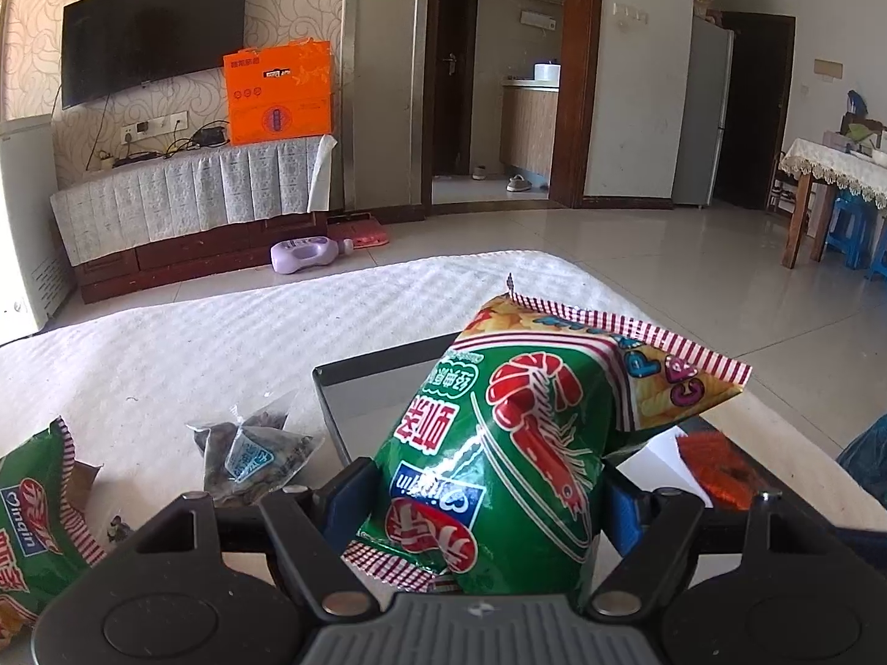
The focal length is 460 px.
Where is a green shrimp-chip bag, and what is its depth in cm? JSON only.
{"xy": [521, 461], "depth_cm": 10.7}
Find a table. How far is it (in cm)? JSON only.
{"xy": [178, 357], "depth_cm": 32.1}
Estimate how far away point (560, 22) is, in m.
3.027
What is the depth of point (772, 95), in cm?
307.4
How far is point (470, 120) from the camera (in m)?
3.261
